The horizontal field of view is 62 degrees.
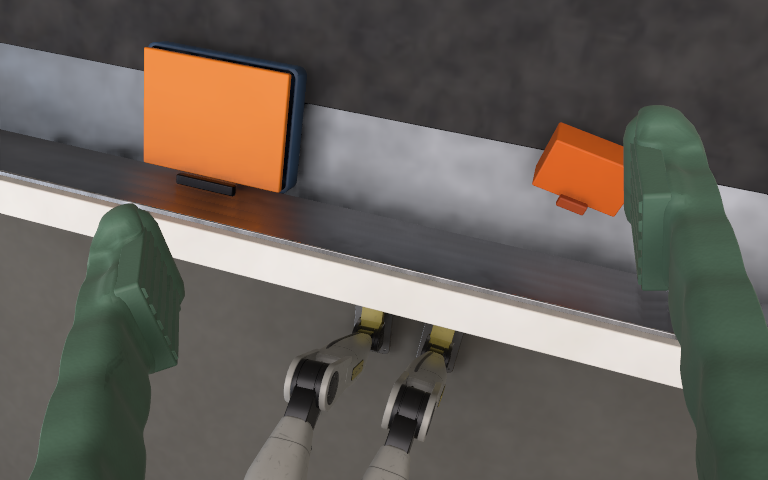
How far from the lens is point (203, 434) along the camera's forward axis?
6.836ft

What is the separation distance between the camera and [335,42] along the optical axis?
0.677 m

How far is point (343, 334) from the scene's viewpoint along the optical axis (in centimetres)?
181.8

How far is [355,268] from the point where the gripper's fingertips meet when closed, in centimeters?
43.9

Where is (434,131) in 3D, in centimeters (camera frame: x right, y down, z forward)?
(5.5, -11.9, 69.6)

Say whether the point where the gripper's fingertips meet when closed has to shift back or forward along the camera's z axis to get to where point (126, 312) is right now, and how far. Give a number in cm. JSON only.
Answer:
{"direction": "back", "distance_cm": 3.3}

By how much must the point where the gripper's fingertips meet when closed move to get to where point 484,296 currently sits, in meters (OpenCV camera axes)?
(0.093, 0.062, 0.418)

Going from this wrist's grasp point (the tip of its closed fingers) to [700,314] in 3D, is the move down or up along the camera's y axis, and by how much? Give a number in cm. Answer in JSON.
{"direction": "down", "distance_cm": 2.1}

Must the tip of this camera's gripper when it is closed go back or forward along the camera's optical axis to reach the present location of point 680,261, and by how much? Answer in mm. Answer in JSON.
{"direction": "back", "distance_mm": 60}

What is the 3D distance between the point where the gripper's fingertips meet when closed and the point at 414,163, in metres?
0.544

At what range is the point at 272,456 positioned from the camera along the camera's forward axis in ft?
3.720

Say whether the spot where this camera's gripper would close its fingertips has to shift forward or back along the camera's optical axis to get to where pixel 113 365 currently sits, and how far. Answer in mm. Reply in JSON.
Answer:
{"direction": "back", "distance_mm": 51}

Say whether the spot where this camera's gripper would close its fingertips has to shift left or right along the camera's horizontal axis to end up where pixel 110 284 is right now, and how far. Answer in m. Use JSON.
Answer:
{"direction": "left", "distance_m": 0.064}

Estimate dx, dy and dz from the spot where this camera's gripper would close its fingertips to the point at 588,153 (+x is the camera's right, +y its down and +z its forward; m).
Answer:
(0.194, -0.073, 0.430)

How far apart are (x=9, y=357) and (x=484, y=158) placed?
2118 mm

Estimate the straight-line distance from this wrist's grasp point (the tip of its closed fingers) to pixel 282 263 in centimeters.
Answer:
46.8

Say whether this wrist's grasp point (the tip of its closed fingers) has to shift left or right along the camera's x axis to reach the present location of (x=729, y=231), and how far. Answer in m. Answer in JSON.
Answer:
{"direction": "right", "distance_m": 0.063}

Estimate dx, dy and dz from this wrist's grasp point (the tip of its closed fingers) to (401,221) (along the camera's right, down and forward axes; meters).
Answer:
(0.019, -0.012, 0.560)

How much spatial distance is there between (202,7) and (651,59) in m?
0.473

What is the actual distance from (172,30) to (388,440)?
793 millimetres
